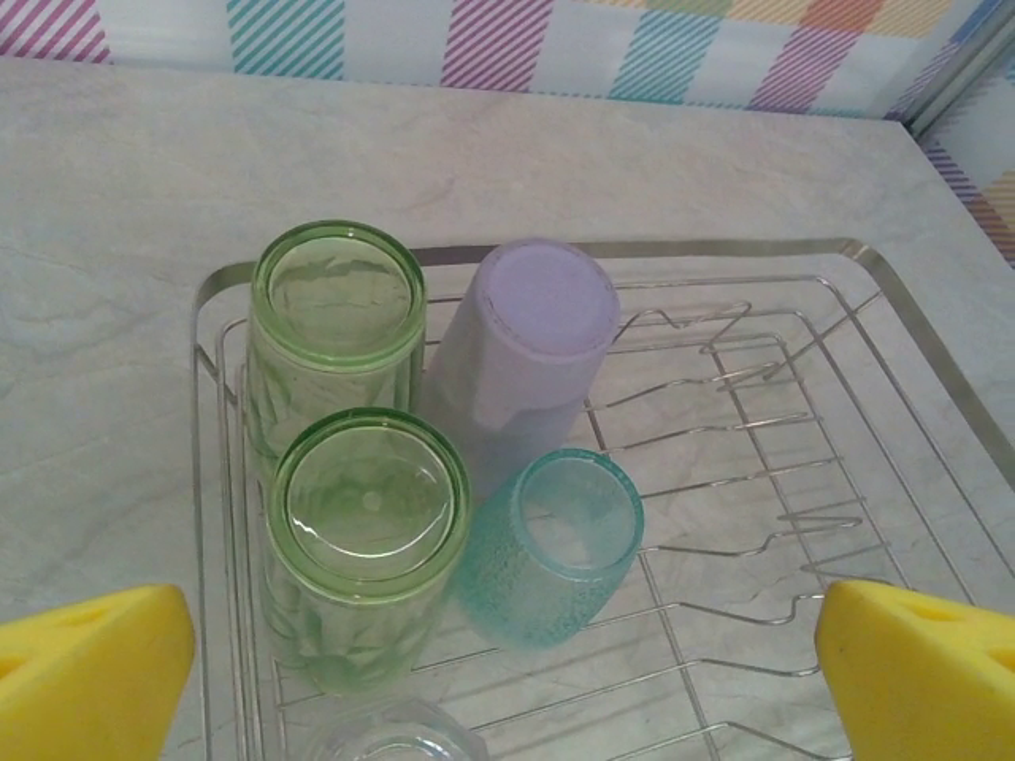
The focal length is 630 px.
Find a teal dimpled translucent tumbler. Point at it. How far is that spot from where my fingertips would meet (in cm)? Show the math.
Where the fingertips would meet: at (503, 618), depth ≈ 9.3 cm
Teal dimpled translucent tumbler: at (555, 539), depth ≈ 23.3 cm
Forward = object depth - fingertip depth = 23.3 - 9.3 = 14.0 cm
Right of the fingertips ≈ 2.1 cm
Down from the fingertips ≈ 2.4 cm
Distance = √(forward² + right² + down²) = √(14.0² + 2.1² + 2.4²) = 14.4 cm
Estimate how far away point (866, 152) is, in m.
0.674
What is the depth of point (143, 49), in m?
0.476
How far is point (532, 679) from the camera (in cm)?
32.0
